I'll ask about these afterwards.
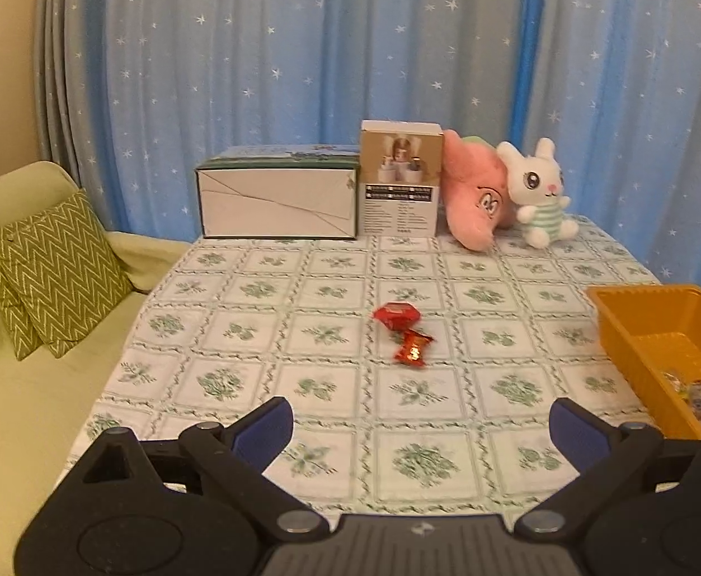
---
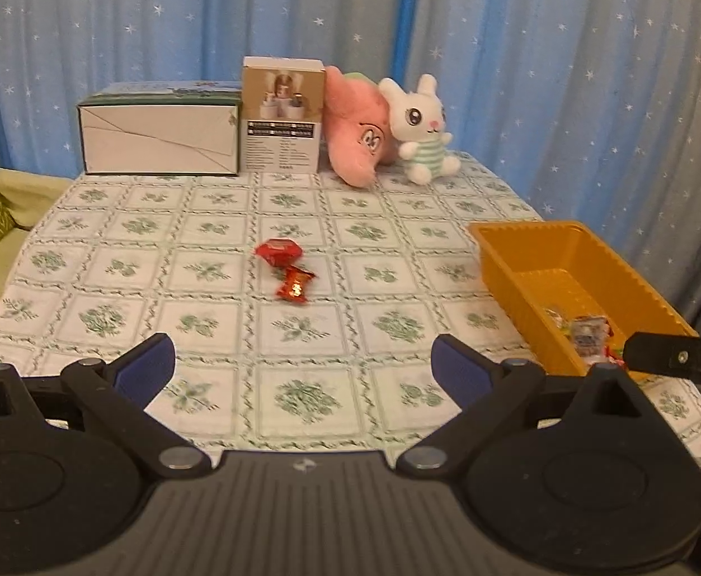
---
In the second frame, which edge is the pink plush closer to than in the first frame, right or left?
left
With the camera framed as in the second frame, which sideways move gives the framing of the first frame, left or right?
left
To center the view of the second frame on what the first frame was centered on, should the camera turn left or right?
left
